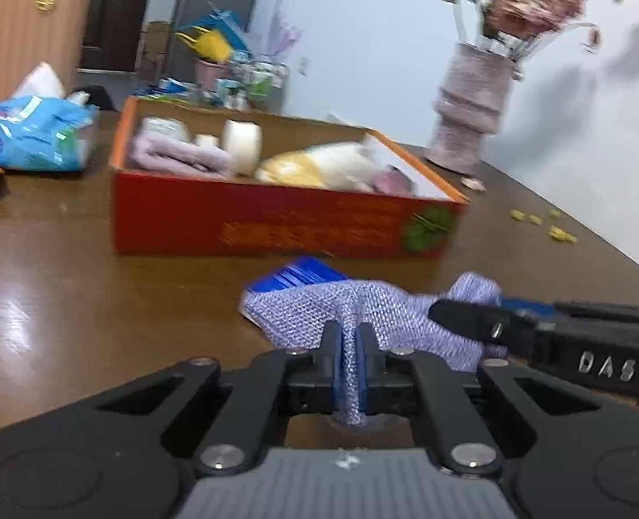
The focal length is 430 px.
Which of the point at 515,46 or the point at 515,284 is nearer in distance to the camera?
the point at 515,284

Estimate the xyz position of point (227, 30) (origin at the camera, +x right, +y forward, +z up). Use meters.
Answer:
(-0.587, 2.334, 1.389)

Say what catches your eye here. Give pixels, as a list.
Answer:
- purple pouch (352, 313)
- blue packet (302, 275)

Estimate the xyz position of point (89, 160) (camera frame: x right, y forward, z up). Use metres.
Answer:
(-0.267, 0.435, 0.108)

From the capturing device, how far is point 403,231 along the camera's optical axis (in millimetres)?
398

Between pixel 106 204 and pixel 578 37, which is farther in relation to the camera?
pixel 578 37

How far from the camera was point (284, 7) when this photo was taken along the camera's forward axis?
2157 mm

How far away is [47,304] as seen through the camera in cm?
24.5

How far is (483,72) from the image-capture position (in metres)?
0.665

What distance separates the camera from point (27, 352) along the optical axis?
209 millimetres

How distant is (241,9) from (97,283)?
117.46 inches

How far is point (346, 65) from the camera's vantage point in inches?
62.08

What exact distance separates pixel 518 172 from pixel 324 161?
65.4cm

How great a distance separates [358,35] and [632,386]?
165.5 cm

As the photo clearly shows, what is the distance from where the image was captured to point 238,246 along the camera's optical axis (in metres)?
0.351

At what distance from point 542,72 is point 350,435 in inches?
35.25

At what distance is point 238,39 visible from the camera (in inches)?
89.92

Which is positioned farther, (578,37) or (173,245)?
(578,37)
